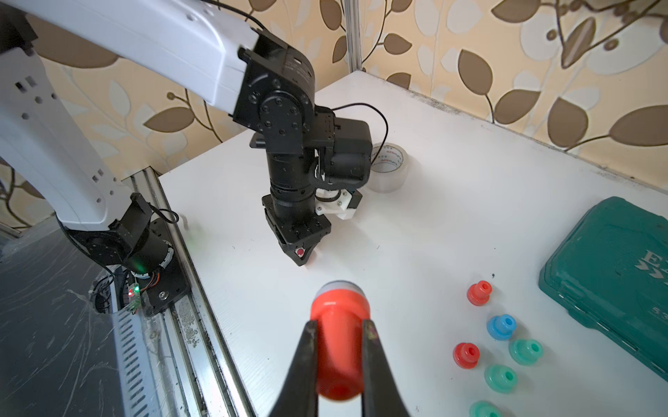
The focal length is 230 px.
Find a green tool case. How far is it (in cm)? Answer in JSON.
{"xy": [604, 275], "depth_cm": 29.3}
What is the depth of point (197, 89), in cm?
20.0
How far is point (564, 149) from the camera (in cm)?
51.4
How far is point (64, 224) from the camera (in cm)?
30.1
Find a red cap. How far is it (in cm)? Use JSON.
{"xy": [478, 293], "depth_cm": 32.5}
